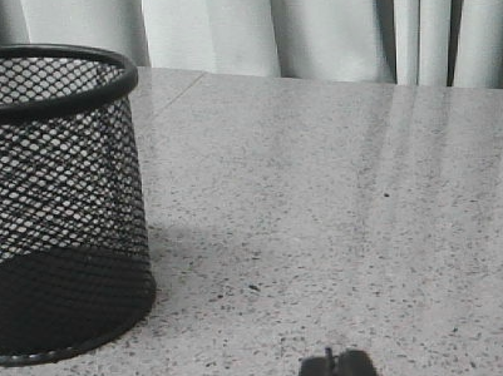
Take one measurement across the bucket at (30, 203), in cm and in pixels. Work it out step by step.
Actual size ≈ 12.6 cm
Edges: (43, 45), (43, 362)
Size in pixels = 362 - 45 = 317 px
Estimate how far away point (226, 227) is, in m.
0.32
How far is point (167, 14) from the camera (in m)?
0.59
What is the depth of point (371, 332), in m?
0.25
